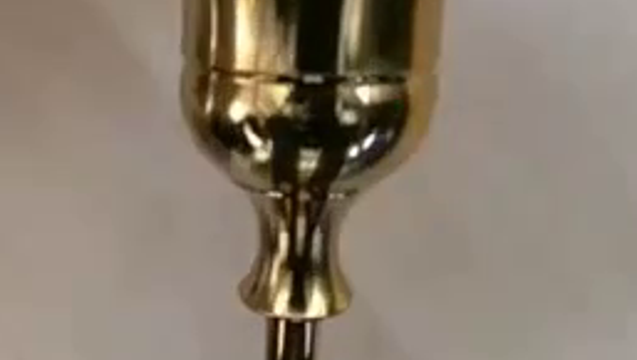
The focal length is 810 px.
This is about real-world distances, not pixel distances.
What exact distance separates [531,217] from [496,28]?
3.0cm

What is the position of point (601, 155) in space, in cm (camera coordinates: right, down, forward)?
(4.2, -0.3, 13.0)

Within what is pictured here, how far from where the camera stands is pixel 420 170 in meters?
0.137

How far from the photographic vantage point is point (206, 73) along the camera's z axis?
0.088 m

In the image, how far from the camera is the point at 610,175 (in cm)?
13.1

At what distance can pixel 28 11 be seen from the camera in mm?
147

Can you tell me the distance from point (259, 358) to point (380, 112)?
76 mm

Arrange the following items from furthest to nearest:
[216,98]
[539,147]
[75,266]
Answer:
[75,266]
[539,147]
[216,98]

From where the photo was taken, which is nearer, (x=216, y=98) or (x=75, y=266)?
(x=216, y=98)

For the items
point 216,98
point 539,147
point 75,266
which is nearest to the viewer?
point 216,98

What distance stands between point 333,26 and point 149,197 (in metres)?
0.075

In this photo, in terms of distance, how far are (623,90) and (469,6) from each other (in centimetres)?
2.6

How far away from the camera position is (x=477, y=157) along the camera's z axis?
0.134 meters

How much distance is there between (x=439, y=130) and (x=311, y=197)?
2.03 inches

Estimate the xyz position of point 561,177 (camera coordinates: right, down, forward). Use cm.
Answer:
(3.7, 0.0, 13.2)

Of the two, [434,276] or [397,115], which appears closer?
[397,115]

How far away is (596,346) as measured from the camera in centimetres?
13.5

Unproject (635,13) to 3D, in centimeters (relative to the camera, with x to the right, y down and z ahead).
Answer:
(4.4, -2.3, 12.7)

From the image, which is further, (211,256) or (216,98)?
(211,256)

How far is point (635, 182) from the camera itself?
0.426 ft

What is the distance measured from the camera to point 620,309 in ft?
0.437

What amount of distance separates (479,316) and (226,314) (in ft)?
0.148

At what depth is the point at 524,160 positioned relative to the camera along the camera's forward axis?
0.133 m
